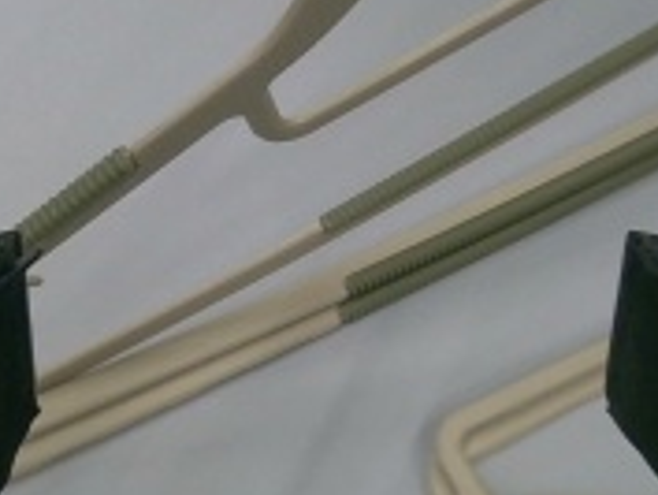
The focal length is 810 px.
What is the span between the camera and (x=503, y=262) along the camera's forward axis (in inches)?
9.82

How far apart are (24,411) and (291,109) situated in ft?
0.700

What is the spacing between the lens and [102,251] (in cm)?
26.7

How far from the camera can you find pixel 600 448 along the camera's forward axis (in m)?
0.216

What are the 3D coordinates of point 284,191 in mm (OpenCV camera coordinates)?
(-16, -19, 272)

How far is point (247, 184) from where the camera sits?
0.275m

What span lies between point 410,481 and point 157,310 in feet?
0.305

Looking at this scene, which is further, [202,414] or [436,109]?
[436,109]

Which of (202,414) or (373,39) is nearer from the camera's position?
(202,414)

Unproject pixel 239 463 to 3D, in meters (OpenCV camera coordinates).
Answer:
(-0.025, 0.060, 0.223)

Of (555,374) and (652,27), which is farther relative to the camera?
(652,27)

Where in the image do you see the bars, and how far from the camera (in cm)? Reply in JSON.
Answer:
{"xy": [544, 184], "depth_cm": 25.9}

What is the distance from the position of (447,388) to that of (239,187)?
9.8cm

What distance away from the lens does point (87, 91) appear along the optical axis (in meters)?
0.309

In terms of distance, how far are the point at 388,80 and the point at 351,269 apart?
8.2cm

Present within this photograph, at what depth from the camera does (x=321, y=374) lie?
235mm

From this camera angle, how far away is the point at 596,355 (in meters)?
0.229

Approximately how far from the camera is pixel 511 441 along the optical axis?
219mm
